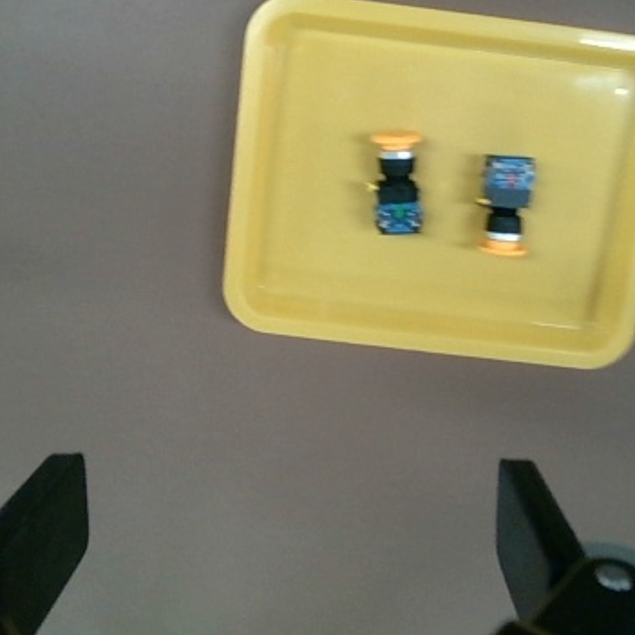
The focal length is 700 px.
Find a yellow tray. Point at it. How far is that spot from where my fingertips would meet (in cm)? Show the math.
Where the fingertips would meet: at (298, 474), depth ≈ 16.4 cm
Yellow tray: at (284, 217), depth ≈ 57.4 cm
Forward = object depth − fingertip depth = 57.4 − 16.4 = 41.0 cm
Right of the fingertips ≈ -3.8 cm
Down from the fingertips ≈ -6.1 cm
Total distance = √(forward² + right² + down²) = √(41.0² + (-3.8)² + (-6.1)²) = 41.6 cm
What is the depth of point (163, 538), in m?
0.63
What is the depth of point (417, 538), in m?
0.63
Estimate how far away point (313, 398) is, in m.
0.60
